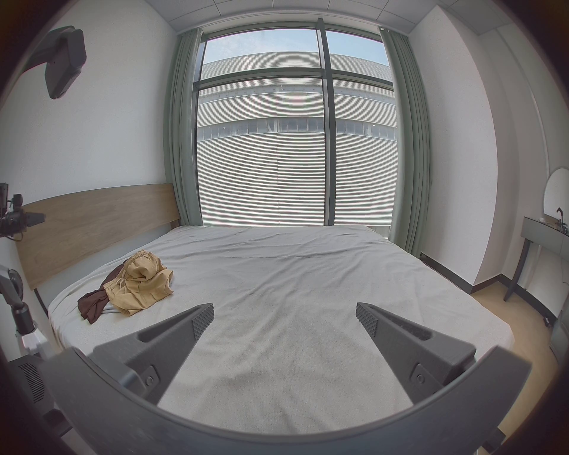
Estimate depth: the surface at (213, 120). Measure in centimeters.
136.9 centimeters.
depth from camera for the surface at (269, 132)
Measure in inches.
55.5 inches.
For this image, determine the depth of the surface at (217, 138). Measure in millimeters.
1420 millimeters.
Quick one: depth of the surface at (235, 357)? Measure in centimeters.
29.8 centimeters.
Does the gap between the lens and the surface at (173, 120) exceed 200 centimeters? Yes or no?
No.
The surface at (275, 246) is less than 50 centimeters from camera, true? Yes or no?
No.
